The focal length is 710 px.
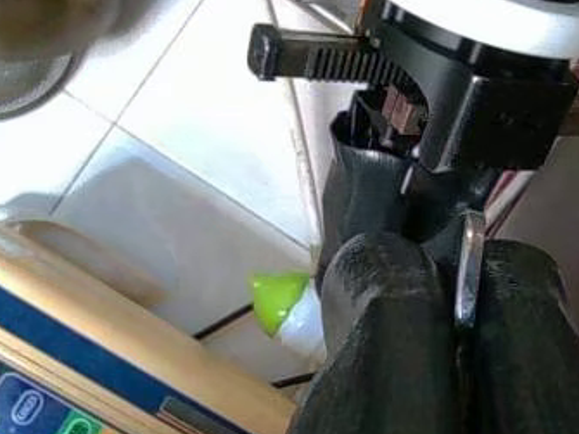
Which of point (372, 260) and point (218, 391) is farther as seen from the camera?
point (218, 391)

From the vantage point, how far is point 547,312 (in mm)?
74

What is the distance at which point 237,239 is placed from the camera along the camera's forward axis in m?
0.581

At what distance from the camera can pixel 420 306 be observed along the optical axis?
0.075 metres

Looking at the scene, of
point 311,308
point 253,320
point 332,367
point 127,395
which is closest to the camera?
point 332,367

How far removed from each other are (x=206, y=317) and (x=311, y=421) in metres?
0.516

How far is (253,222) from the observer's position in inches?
22.89

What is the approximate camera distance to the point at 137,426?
405 millimetres

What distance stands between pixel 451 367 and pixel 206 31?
558mm

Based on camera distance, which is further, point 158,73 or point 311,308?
point 158,73

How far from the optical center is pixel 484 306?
7.8 centimetres

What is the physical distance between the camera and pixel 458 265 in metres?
0.086

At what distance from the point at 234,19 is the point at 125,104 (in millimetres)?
112

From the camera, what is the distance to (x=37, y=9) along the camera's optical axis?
0.505m

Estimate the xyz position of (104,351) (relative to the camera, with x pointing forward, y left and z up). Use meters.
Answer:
(0.410, 0.102, -0.076)

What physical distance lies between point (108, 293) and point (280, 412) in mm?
144

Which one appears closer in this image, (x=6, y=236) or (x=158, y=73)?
(x=6, y=236)

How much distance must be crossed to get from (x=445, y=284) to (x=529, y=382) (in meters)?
0.023

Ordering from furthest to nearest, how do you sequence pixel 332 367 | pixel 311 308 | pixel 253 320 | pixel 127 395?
pixel 253 320
pixel 311 308
pixel 127 395
pixel 332 367

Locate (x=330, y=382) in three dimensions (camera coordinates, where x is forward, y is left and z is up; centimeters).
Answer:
(6.9, -0.4, -1.6)

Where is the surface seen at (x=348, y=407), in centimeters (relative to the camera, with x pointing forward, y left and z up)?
(6.4, -0.5, -1.7)

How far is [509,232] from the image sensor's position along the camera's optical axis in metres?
0.477

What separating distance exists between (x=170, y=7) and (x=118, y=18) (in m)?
0.042
